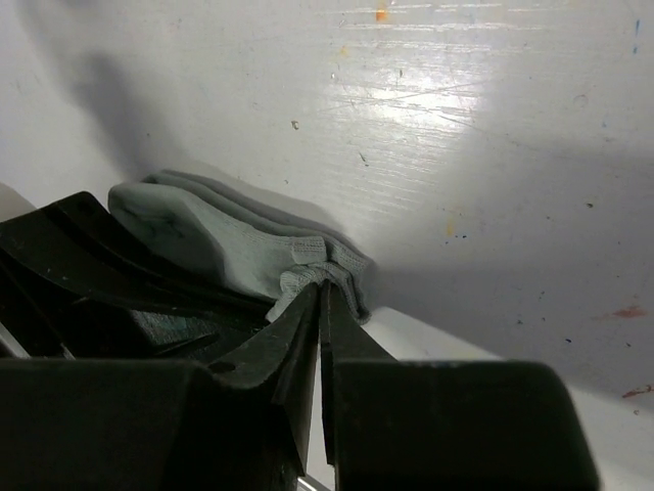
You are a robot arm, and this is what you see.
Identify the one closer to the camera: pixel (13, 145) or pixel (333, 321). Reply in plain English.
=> For pixel (13, 145) versus pixel (333, 321), closer to the camera is pixel (333, 321).
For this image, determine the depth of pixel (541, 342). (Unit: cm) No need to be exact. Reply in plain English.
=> Along the camera's viewing axis, pixel (541, 342) is 12 cm out.
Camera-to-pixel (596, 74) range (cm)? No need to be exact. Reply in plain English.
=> The picture puts pixel (596, 74) at a depth of 8 cm.
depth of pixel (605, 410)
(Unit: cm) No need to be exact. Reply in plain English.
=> From the look of it, pixel (605, 410) is 12 cm from the camera.
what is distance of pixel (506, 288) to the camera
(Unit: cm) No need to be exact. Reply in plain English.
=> Along the camera's viewing axis, pixel (506, 288) is 11 cm out.
